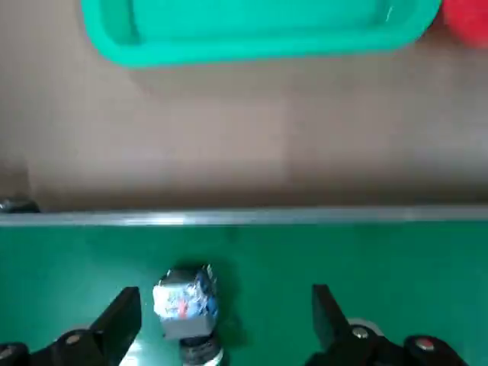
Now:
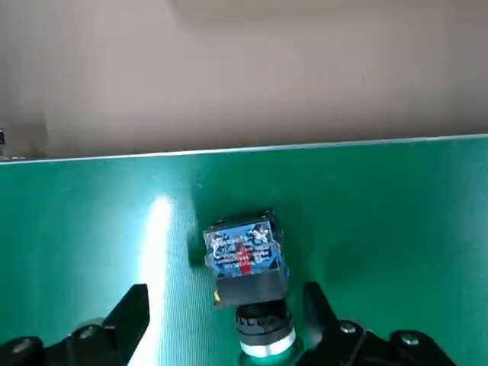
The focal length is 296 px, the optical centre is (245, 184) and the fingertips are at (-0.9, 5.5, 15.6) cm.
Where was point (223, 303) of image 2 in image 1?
[168, 337]
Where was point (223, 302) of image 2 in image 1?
[168, 336]
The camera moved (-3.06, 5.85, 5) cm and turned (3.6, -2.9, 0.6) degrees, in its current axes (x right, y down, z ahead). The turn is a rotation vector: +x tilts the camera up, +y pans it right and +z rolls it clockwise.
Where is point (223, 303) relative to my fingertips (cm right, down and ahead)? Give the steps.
Same point in image 1: (168, 337)
Lens distortion: small
Corrected for the turn = (168, 337) rotated by (-3.6, 2.9, -0.6) degrees = (183, 360)
Disparity in y = 360 − 303 = 57 px
Pixels from centre = 360 − 184 = 176 px
Depth = (focal length × move down − pixels from centre × move ahead) / disparity = (296 × 5.85 − 176 × 5) / 57 = (1731.6 − 880) / 57 = 851.6 / 57 = 14.9 cm
Right of the camera = (x − centre x) × depth / focal length = (223 − 245) × 14.9 / 296 = -1.1 cm
Down from the camera = (y − centre y) × depth / focal length = (303 − 184) × 14.9 / 296 = 6.0 cm
Offset = (right, down, depth) − fingertips = (-1.1, 6.0, 14.9) − (-0.9, 5.5, 15.6) = (-0.2, 0.5, -0.7) cm
Between the fingers? yes
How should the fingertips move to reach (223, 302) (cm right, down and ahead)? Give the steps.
Same point in image 1: (168, 336)
Lens distortion: small
Corrected for the turn = (168, 336) rotated by (-3.6, 2.9, -0.6) degrees = (183, 359)
Disparity in y = 359 − 302 = 57 px
Pixels from centre = 359 − 184 = 175 px
Depth = (focal length × move down − pixels from centre × move ahead) / disparity = (296 × 5.85 − 175 × 5) / 57 = (1731.6 − 875) / 57 = 856.6 / 57 = 15.0 cm
Right of the camera = (x − centre x) × depth / focal length = (223 − 245) × 15.0 / 296 = -1.1 cm
Down from the camera = (y − centre y) × depth / focal length = (302 − 184) × 15.0 / 296 = 6.0 cm
Offset = (right, down, depth) − fingertips = (-1.1, 6.0, 15.0) − (-0.9, 5.5, 15.6) = (-0.2, 0.5, -0.6) cm
Between the fingers? yes
